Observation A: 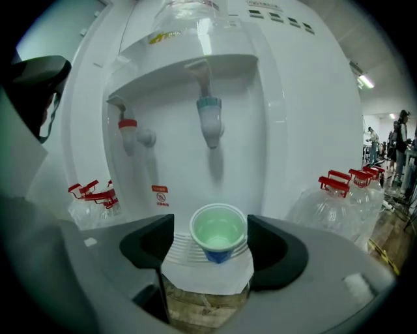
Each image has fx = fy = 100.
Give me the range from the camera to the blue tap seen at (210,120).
The depth is 0.085 meters.

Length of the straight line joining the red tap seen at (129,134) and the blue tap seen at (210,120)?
Just about 0.104 meters.

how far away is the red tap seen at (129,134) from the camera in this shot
0.102 meters.

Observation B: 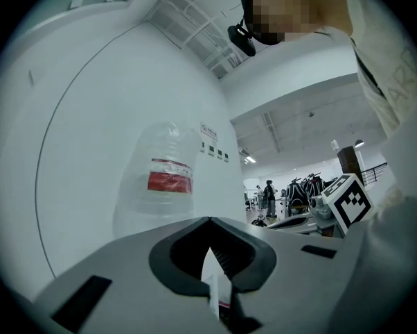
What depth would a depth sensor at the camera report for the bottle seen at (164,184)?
It's 0.310 meters away.

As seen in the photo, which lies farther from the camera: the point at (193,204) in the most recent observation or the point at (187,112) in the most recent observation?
I think the point at (187,112) in the most recent observation.

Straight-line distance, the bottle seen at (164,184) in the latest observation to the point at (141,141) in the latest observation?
approx 0.195 meters

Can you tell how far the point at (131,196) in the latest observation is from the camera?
0.308 meters or so.

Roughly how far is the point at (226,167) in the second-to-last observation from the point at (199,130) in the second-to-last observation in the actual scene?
Estimated: 0.068 meters.

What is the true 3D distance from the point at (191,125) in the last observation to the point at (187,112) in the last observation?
Close to 0.120 meters.

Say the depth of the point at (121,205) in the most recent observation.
Maybe 0.321 meters.

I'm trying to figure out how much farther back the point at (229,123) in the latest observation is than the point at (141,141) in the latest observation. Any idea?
Roughly 1.192 meters farther from the camera.

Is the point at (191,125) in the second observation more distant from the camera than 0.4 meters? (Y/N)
Y.

